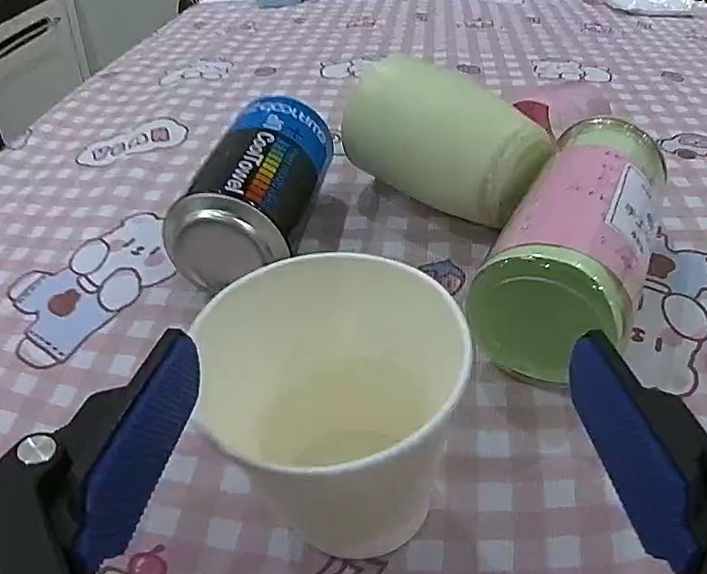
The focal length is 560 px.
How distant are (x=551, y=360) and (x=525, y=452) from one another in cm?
3.9

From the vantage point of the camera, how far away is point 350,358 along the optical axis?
17.8cm

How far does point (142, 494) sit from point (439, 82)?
0.27 m

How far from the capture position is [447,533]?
7.33 inches

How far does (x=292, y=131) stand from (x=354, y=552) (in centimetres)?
21.2

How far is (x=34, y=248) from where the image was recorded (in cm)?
32.8

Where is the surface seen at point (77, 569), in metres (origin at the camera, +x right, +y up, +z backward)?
(-0.037, -0.040, -0.064)

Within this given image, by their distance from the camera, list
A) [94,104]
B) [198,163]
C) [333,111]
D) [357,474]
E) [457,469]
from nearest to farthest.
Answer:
[357,474], [457,469], [198,163], [333,111], [94,104]

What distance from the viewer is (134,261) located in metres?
0.31

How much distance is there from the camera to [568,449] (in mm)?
205

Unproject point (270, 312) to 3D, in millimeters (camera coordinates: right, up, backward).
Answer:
(-24, -8, -165)

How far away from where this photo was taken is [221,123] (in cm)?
44.5

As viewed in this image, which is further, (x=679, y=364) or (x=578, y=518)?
(x=679, y=364)

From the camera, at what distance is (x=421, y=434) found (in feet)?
0.40

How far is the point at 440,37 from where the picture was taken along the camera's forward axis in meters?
0.58

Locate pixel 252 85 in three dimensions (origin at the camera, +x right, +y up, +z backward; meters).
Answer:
(-0.097, 0.187, -0.499)

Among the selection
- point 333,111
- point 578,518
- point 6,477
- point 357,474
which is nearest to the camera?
point 6,477

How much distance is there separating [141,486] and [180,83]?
505 mm

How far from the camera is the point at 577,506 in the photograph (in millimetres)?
187

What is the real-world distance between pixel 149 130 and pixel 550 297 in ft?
1.20

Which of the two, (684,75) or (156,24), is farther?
(156,24)

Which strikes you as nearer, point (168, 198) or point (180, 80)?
point (168, 198)

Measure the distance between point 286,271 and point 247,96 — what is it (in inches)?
14.32
